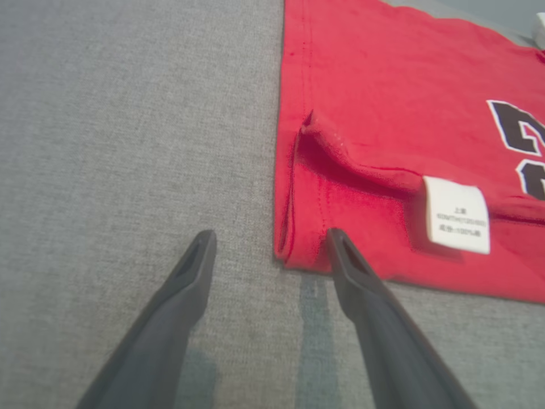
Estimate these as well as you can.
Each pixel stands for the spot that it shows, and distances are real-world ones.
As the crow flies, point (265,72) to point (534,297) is 0.185 m.
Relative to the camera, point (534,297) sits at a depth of 0.126 m.
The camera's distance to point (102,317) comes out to 0.096 m.
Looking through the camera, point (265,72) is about 0.167 m away.
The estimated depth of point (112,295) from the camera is 0.099 m.
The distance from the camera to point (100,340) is 0.093 m.
